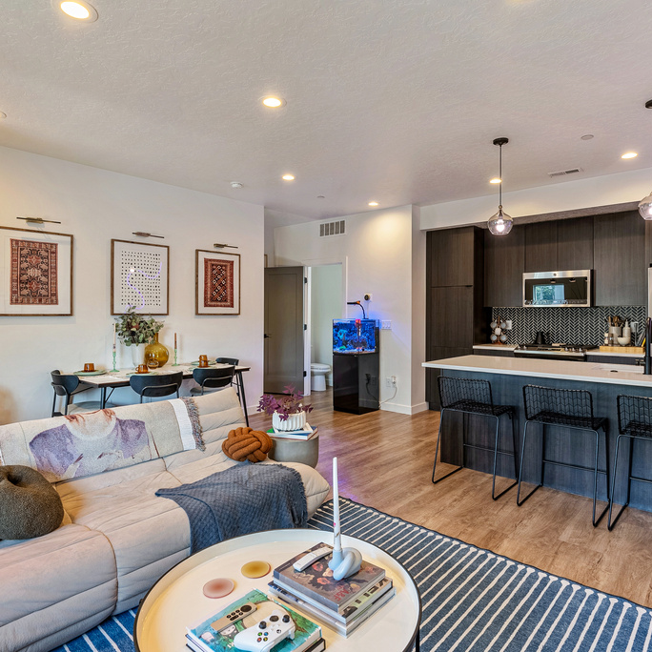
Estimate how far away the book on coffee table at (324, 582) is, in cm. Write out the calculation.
Opposite edges: (275, 568), (375, 583)
Real size ≈ 31.8 cm
Size in the image = √((375 - 275)² + (583 - 568)²) = 101 px
Focal length ≈ 450 px
Distance from the camera = focal length × real size / size in the image = 450 × 31.8 / 101 = 141.7 cm
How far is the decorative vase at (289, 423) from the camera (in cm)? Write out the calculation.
Opposite edges: (271, 422), (306, 421)
Real size ≈ 23.2 cm
Size in the image = √((306 - 271)² + (422 - 421)²) = 35 px
Distance from the camera = focal length × real size / size in the image = 450 × 23.2 / 35 = 298.3 cm
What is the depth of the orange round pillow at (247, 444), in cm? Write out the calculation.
Opposite edges: (222, 444), (272, 444)
Real size ≈ 31.1 cm
Size in the image = 272 - 222 = 50 px
Distance from the camera = focal length × real size / size in the image = 450 × 31.1 / 50 = 279.9 cm
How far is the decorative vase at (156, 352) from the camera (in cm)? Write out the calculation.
Opposite edges: (157, 332), (157, 368)
Real size ≈ 36.9 cm
Size in the image = 368 - 332 = 36 px
Distance from the camera = focal length × real size / size in the image = 450 × 36.9 / 36 = 461.2 cm
